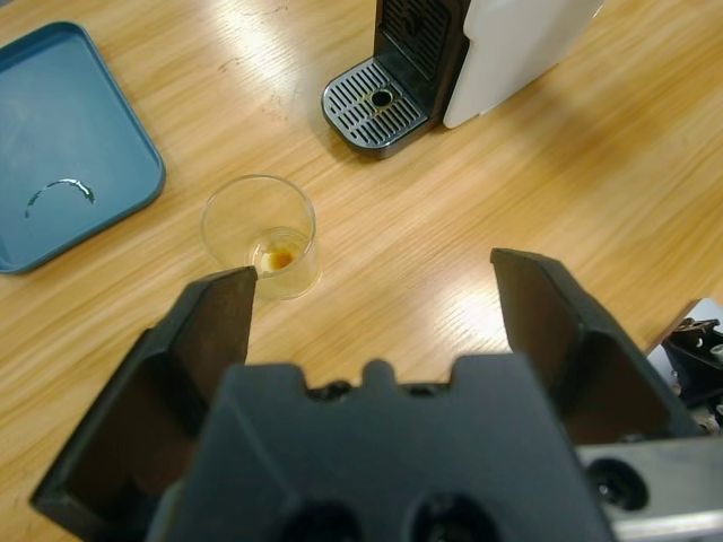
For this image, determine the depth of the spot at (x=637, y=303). 30.8 cm
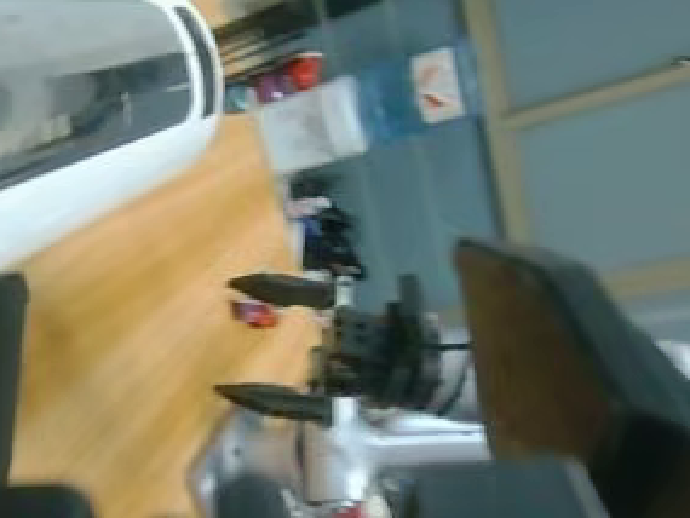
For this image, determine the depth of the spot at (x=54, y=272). 53.0 cm
